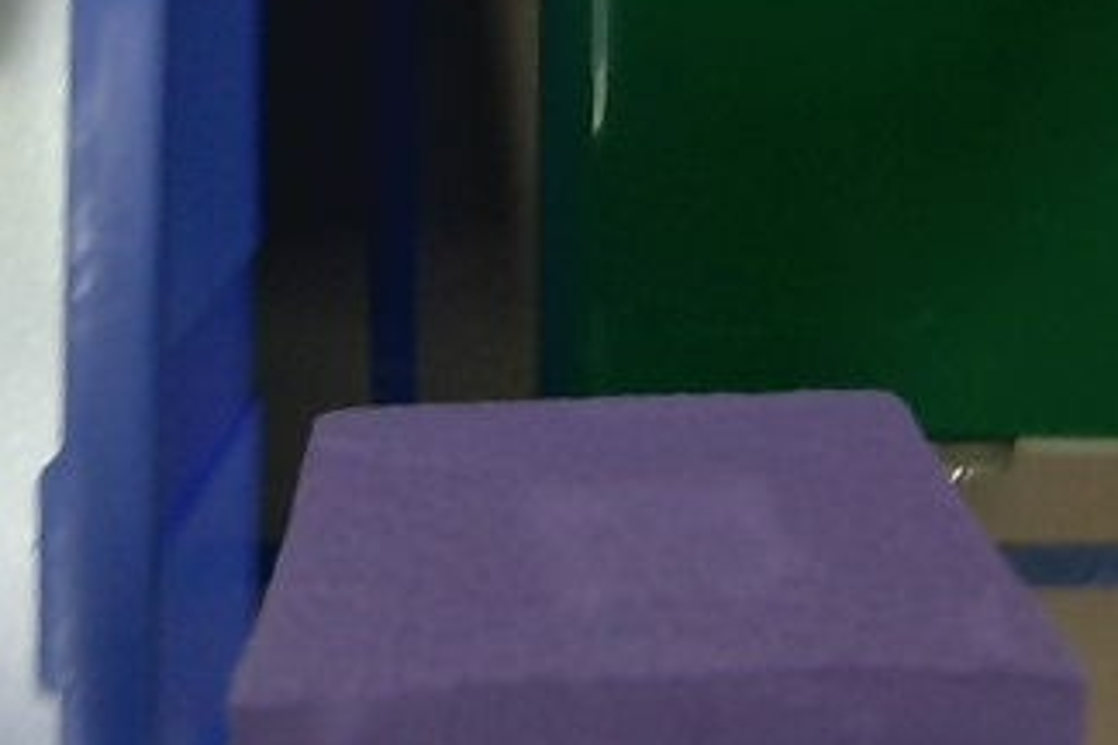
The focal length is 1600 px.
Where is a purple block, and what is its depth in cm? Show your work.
Location: (622, 684)
Opposite edges: (236, 684), (1081, 684)
Size in pixels = 1081 - 236 = 845 px
Real size ≈ 5.7 cm
Distance = focal length * real size / size in pixels = 1600 * 5.7 / 845 = 10.8 cm
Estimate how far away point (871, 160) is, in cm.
26.1
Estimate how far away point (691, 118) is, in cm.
26.2
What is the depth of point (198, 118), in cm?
23.8
